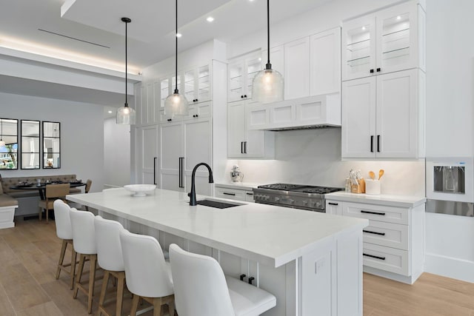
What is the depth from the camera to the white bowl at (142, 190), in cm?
329.4
